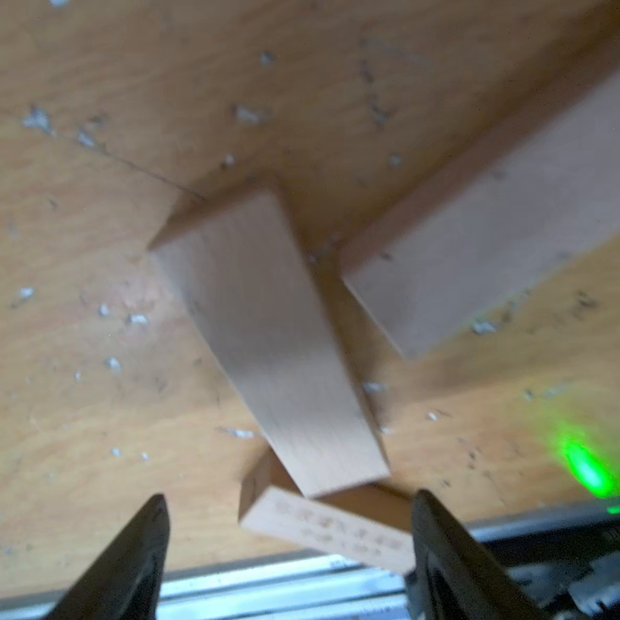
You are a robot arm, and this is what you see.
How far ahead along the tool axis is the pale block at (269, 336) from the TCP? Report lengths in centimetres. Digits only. 1.0
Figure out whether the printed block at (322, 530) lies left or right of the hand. right
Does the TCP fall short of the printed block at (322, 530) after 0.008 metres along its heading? Yes
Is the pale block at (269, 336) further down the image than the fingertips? No
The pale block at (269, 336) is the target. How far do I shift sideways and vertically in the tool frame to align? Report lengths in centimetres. left by 0.3, then up by 4.5
